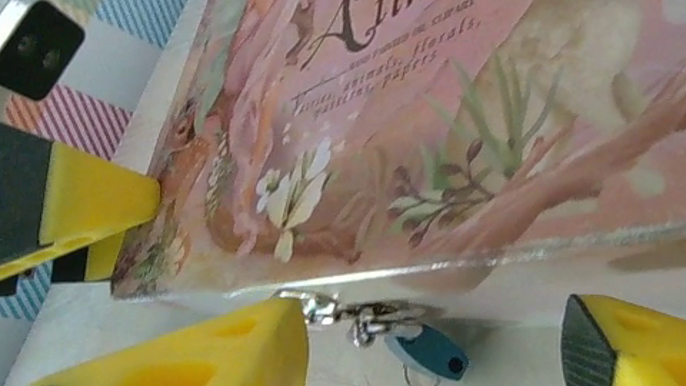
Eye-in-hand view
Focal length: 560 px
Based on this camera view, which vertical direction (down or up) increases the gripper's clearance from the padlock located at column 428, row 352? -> up
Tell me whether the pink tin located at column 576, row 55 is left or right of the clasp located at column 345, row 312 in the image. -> right
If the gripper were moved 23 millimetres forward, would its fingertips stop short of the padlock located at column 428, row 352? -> yes
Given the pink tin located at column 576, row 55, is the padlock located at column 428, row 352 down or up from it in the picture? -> down
